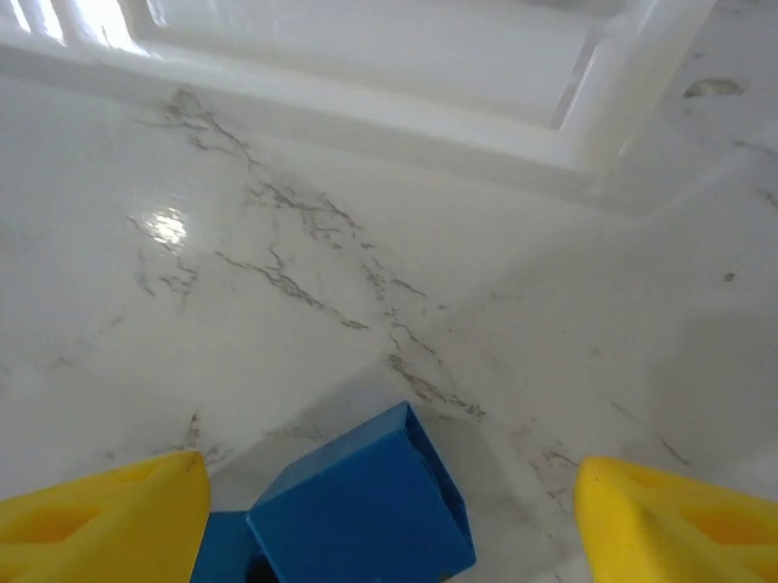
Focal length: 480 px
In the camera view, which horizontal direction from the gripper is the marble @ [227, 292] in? left
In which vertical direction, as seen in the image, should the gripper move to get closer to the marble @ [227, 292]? up
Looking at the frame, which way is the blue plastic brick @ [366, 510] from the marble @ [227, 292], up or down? down
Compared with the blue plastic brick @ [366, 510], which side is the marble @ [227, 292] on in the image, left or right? left
